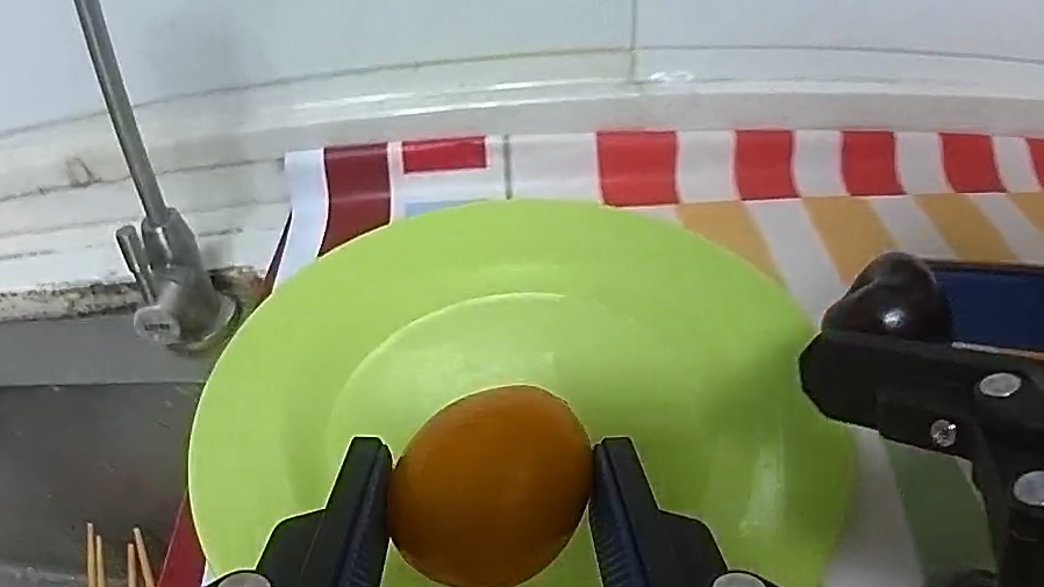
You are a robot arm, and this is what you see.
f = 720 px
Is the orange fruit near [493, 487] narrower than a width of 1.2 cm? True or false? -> false
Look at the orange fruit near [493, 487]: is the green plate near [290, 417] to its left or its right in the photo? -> left
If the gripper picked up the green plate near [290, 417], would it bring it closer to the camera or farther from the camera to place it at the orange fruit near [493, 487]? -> closer
